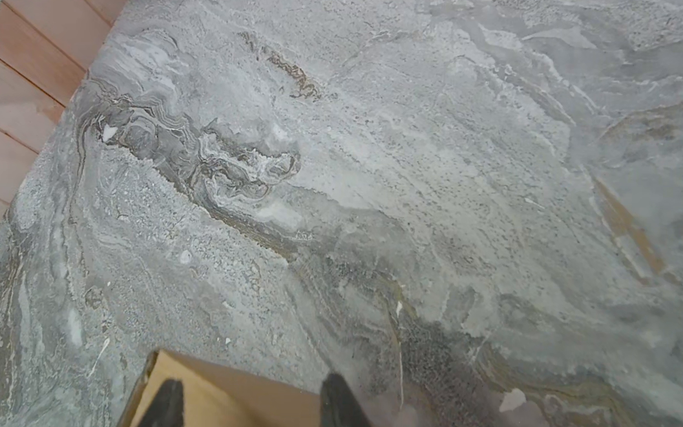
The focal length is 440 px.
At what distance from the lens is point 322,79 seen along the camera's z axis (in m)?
0.335

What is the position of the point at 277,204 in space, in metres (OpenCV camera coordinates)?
(-0.048, -0.007, 0.310)

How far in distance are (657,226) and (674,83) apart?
0.076 meters

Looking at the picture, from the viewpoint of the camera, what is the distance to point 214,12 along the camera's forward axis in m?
0.412

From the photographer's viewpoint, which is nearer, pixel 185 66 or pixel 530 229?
pixel 530 229

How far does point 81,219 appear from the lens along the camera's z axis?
0.370 meters

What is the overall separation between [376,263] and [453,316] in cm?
4.8

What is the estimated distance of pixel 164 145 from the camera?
369 mm

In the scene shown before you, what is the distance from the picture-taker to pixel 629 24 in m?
0.278

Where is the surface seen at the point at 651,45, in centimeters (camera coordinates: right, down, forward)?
(16.6, -8.9, 27.0)

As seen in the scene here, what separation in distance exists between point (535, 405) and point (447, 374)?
37 mm

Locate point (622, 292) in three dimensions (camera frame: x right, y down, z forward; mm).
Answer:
(124, 31, 237)

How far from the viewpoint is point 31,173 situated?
423 millimetres

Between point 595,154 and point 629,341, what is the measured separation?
0.087 metres

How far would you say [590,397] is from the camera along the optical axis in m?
0.228

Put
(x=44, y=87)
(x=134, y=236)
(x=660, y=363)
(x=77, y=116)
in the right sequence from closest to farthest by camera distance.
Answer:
(x=660, y=363) < (x=134, y=236) < (x=77, y=116) < (x=44, y=87)

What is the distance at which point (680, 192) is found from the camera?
0.244 meters

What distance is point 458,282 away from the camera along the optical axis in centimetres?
25.8

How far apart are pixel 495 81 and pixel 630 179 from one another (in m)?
0.086

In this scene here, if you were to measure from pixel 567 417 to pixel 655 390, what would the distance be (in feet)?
0.116

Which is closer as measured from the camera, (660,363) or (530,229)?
(660,363)

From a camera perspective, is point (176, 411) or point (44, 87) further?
point (44, 87)

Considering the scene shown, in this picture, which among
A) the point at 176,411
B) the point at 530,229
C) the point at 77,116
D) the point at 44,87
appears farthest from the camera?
the point at 44,87
